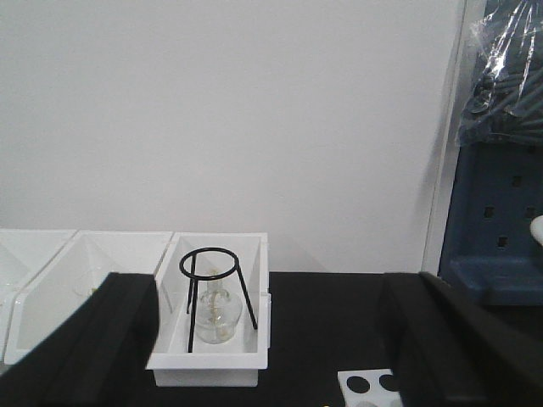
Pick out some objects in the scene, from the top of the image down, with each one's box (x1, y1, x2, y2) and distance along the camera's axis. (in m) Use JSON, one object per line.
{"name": "clear plastic bag", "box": [457, 0, 543, 146], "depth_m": 0.590}
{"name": "blue plastic bin", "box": [439, 142, 543, 305], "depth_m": 0.746}
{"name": "white plastic bin", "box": [0, 229, 76, 361], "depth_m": 0.715}
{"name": "white plastic bin", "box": [4, 231, 173, 365], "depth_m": 0.682}
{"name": "white plastic bin", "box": [147, 233, 271, 387], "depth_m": 0.504}
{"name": "clear glass flask", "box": [195, 280, 242, 344], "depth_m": 0.603}
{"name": "white block with holes", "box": [338, 369, 402, 407], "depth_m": 0.429}

